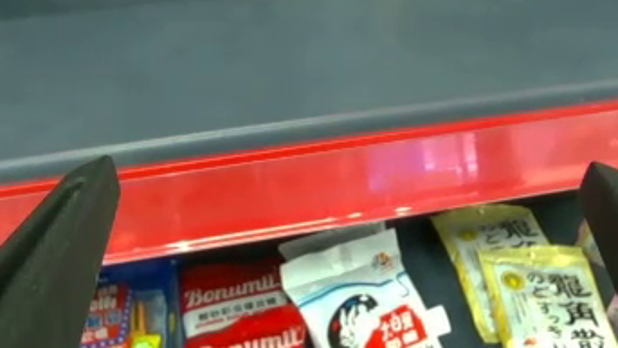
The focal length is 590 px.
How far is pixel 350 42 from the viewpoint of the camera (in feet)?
1.054

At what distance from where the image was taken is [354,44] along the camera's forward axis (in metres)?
0.319

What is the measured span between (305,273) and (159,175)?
16.66 inches

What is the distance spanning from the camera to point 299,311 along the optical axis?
630 mm

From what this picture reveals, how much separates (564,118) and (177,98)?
0.182 metres

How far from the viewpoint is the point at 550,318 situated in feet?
2.120

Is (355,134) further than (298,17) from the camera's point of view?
No

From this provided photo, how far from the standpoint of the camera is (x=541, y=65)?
0.298 meters

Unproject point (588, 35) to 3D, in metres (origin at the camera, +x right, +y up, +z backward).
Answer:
(0.153, 0.075, -0.324)

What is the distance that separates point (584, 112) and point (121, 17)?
0.848ft

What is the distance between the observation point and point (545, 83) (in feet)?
0.932

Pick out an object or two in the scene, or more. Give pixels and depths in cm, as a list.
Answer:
- grey shelf board (274, 44): 32.1 cm

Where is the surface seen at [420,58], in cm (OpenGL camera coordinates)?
(5.8, 5.9, -30.6)

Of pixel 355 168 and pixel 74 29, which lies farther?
pixel 74 29

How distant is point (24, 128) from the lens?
0.881ft

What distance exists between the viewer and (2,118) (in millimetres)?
276

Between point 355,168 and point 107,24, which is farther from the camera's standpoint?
point 107,24

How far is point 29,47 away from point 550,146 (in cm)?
27.7
